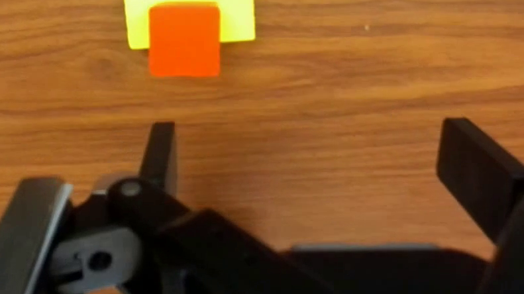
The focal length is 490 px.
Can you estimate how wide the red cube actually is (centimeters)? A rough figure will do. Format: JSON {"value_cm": 3}
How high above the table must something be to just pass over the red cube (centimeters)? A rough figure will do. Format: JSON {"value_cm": 5}
